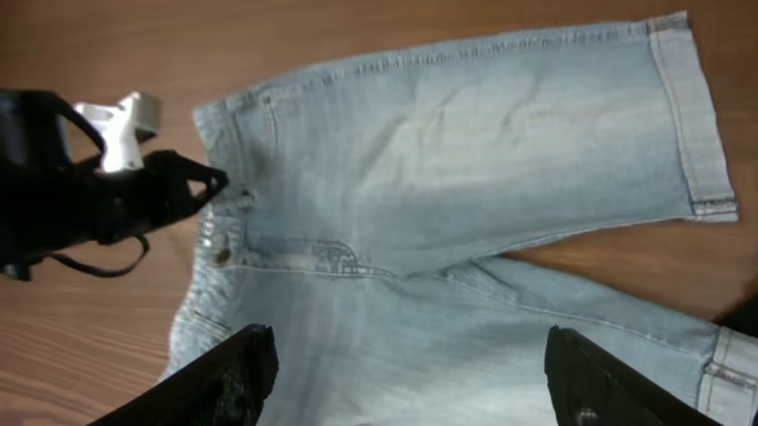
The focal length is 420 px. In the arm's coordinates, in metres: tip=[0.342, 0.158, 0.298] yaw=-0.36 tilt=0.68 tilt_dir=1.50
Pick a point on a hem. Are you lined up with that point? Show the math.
Hem: at (670, 43)
Spot straight below the gripper: (487, 300)
Error right in the image ≈ 0.184 m
Error up in the image ≈ 0.241 m
Image right, in the arm's axes = (cos(yaw), sin(yaw)) = (cos(-0.36), sin(-0.36)) = (0.936, -0.352)
Image up, in the arm's axes = (-sin(yaw), cos(yaw)) = (0.352, 0.936)
Move = error right * image right + error up * image up = 0.184 * (0.936, -0.352) + 0.241 * (0.352, 0.936) = (0.257, 0.161) m
New position = tip + move = (0.342, 0.158) + (0.257, 0.161) = (0.599, 0.319) m
Length of the move = sqrt(0.257^2 + 0.161^2) = 0.303 m
Lined up (within 0.02 m)? 0.303 >= 0.02, so no
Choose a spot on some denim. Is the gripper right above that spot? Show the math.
Denim: at (421, 159)
Spot straight below the gripper: (487, 300)
Error right in the image ≈ -0.063 m
Error up in the image ≈ 0.141 m
Image right, in the arm's axes = (cos(yaw), sin(yaw)) = (cos(-0.36), sin(-0.36)) = (0.936, -0.352)
Image up, in the arm's axes = (-sin(yaw), cos(yaw)) = (0.352, 0.936)
Move = error right * image right + error up * image up = -0.063 * (0.936, -0.352) + 0.141 * (0.352, 0.936) = (-0.009, 0.154) m
New position = tip + move = (0.342, 0.158) + (-0.009, 0.154) = (0.333, 0.312) m
Length of the move = sqrt((-0.009)^2 + 0.154^2) = 0.154 m
Lined up (within 0.02 m)? 0.154 >= 0.02, so no
